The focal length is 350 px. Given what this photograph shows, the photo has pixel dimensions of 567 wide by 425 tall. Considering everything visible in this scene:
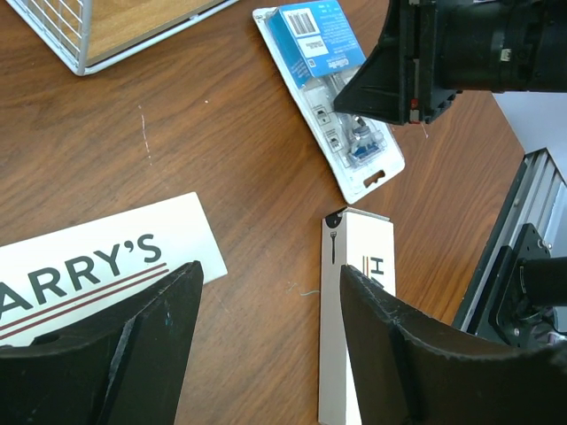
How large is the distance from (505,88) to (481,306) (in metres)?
0.298

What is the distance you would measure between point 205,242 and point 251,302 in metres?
0.070

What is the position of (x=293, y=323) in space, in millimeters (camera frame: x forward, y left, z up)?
(276, -4, -86)

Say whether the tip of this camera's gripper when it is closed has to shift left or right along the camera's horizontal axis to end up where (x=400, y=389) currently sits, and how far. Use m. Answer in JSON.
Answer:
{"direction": "right", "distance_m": 0.032}

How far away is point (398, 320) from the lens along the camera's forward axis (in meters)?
0.087

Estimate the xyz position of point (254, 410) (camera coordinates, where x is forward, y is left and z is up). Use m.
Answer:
(0.243, 0.025, -0.139)

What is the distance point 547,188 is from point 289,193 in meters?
0.546

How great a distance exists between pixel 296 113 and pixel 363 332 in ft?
0.836

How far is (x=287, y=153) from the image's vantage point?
30.8 cm

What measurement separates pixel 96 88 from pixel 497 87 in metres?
0.271

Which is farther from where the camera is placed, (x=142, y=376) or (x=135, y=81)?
(x=135, y=81)

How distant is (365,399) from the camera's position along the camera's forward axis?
10.3 cm

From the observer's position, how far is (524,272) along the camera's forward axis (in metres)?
0.457

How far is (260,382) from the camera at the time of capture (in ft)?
0.821

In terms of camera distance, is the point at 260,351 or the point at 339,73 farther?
the point at 339,73

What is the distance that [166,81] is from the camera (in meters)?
0.260

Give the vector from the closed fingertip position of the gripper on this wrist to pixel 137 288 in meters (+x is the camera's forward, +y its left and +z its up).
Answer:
(0.040, 0.075, -0.015)

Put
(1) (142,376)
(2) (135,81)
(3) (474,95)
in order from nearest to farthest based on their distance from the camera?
(1) (142,376) < (2) (135,81) < (3) (474,95)

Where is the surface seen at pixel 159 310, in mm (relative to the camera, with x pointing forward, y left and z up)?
(99, 37, -27)

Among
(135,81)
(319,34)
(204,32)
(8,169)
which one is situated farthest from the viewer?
(319,34)

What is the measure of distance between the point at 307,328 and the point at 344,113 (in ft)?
0.658

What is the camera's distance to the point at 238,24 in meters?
0.309

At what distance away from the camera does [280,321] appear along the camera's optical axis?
0.883ft

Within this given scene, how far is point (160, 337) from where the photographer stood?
3.93 inches

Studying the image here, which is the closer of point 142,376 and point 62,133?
point 142,376

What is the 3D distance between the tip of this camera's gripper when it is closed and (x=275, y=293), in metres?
0.130

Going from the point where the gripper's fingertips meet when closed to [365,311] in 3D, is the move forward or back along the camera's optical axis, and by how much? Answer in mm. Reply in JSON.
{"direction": "back", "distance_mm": 46}
